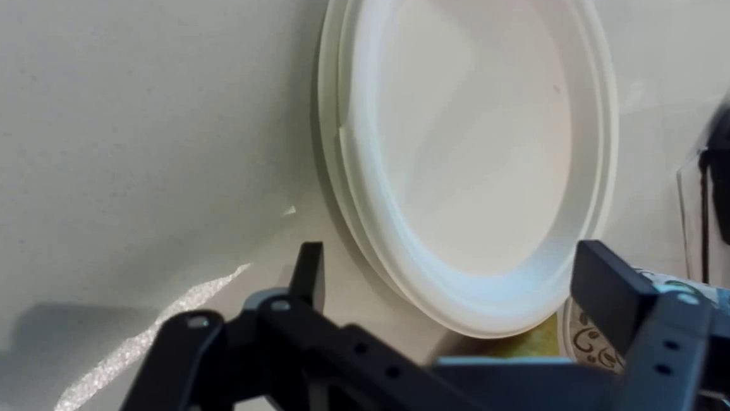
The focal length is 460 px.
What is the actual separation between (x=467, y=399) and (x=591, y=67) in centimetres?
28.0

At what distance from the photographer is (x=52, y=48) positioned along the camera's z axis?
0.475 feet

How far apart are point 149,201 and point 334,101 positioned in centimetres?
8.3

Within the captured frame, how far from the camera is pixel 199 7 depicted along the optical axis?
17.0 centimetres

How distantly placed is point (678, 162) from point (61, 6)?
485 millimetres

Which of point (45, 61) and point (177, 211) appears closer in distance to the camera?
point (45, 61)

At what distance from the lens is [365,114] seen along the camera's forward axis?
187mm

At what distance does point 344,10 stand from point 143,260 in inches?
5.04

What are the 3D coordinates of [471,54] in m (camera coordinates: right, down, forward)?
(0.060, -0.085, 0.258)

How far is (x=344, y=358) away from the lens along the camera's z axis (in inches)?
3.48

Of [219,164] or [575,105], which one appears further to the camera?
[575,105]

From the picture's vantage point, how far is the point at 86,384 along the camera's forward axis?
155 millimetres

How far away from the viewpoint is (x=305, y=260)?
0.459ft

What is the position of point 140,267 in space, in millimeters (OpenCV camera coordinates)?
(-79, 22, 163)

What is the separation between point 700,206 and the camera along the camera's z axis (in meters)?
0.470

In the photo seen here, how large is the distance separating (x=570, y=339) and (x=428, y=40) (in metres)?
0.223

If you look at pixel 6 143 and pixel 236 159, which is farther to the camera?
pixel 236 159

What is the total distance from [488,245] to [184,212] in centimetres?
17.2

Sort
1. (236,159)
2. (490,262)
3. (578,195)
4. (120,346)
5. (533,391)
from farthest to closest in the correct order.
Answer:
(578,195)
(490,262)
(236,159)
(120,346)
(533,391)

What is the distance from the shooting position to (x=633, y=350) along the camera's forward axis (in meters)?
0.091

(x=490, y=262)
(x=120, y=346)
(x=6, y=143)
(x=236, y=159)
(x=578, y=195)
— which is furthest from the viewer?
(x=578, y=195)

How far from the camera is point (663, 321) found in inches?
3.99

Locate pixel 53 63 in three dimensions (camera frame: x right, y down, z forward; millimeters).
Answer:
(-98, -45, 145)
